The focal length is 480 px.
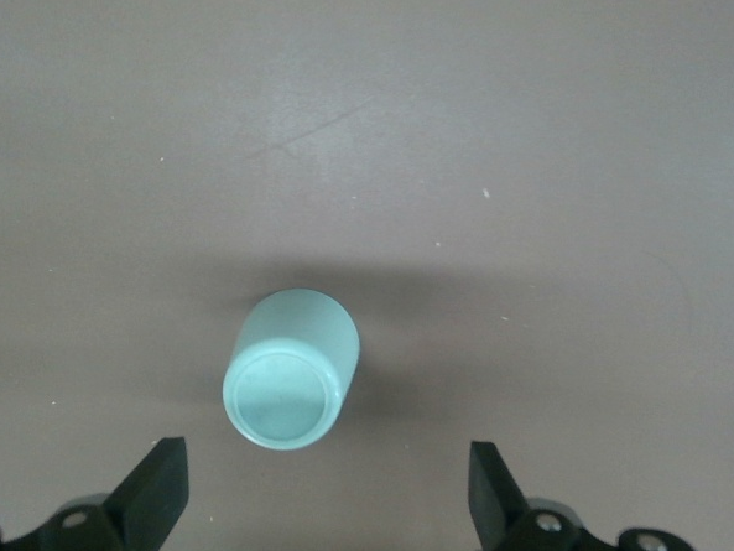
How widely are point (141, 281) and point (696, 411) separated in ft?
1.22

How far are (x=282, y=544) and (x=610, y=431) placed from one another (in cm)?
23.6

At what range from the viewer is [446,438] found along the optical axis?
31.7 centimetres

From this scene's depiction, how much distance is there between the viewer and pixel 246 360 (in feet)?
0.72

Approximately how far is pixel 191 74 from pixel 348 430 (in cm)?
24.1

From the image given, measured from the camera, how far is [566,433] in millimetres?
318

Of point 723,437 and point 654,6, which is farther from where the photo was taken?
point 723,437

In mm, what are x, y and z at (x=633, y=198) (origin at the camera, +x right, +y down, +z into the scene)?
(164, -47, 294)

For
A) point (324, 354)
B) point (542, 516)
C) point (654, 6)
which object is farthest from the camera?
point (654, 6)

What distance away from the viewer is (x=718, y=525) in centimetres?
32.9

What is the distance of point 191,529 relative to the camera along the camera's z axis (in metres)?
0.33

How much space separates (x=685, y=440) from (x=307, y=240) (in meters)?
0.28

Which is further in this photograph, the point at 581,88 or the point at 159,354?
the point at 159,354

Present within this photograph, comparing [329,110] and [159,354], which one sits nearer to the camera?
[329,110]

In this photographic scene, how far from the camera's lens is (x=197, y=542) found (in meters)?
0.33

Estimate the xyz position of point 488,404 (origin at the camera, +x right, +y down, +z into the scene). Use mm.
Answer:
(79, 84, 313)

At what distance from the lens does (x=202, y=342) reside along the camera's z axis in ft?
1.00

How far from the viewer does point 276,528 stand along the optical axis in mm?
325

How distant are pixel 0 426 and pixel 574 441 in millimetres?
381

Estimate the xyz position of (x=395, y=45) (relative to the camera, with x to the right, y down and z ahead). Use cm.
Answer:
(1.7, -13.4, 27.9)

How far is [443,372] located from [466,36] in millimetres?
204

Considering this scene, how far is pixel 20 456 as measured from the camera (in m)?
0.32

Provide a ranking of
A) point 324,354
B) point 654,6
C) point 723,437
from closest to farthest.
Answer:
1. point 324,354
2. point 654,6
3. point 723,437
